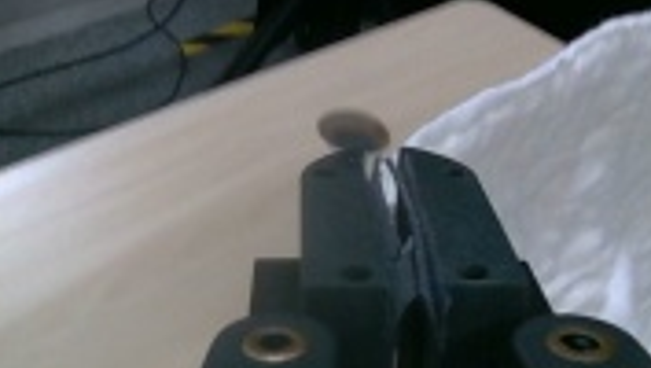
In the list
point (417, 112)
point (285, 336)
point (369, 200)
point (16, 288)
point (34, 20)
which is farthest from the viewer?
point (34, 20)

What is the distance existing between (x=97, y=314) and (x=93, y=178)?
3.92 inches

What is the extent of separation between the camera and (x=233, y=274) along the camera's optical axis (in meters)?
0.420

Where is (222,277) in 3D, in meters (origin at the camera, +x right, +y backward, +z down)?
(-0.054, -0.417, 0.049)

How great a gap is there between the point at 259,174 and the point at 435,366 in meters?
0.412

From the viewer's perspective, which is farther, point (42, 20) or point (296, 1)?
point (42, 20)

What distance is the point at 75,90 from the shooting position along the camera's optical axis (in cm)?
155.9

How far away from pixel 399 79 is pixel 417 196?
51.0cm

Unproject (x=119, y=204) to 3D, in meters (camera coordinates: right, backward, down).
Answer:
(-0.115, -0.445, 0.011)

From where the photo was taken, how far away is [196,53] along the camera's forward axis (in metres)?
1.741

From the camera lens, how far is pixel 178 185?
46.6 centimetres

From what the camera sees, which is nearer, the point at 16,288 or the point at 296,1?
the point at 16,288

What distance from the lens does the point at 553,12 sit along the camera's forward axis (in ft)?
4.384

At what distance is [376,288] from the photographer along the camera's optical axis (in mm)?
79

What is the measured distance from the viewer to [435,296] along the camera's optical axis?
80 mm

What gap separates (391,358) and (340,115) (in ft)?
1.544

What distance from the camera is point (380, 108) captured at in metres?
0.563
